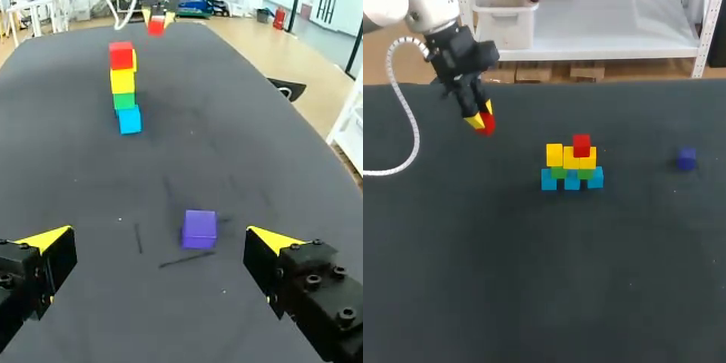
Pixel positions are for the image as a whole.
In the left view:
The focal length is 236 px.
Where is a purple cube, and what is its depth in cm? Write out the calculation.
Position in the image: (200, 228)
Opposite edges: (181, 228), (217, 231)
Size in the image = sqrt((217 - 181)**2 + (231 - 228)**2) = 36 px
True size ~ 3.3 cm
Depth = focal length * true size / size in the image = 236 * 3.3 / 36 = 21.6 cm
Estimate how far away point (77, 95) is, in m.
0.414
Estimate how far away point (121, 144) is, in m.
0.326
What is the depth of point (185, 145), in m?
0.329
